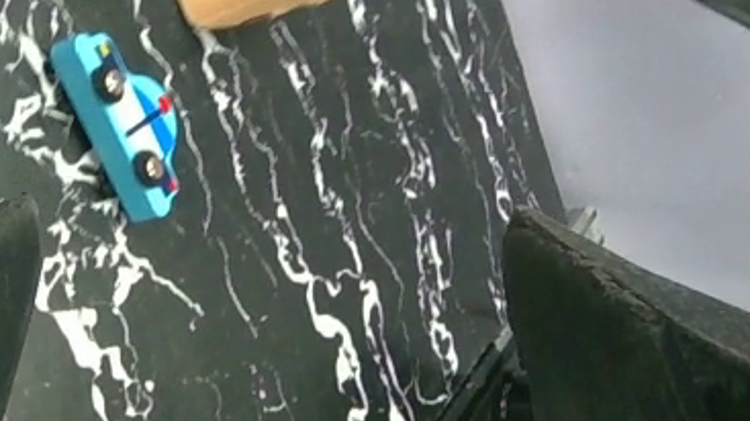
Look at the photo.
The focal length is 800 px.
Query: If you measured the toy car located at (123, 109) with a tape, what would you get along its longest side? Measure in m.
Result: Approx. 0.079m
